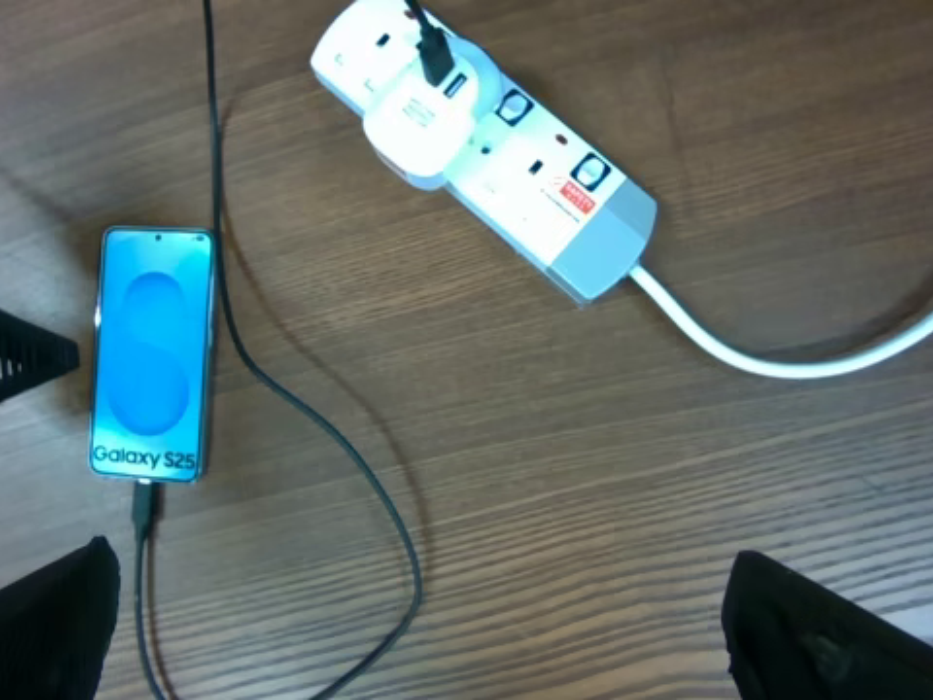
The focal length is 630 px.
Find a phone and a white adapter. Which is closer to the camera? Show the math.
Phone: pixel (158, 261), depth: about 36.4 cm
White adapter: pixel (463, 135), depth: about 30.5 cm
Compare the depths: 30.5 < 36.4
Closer: white adapter
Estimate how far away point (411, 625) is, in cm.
35.4
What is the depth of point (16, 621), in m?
0.071
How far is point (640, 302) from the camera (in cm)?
34.7
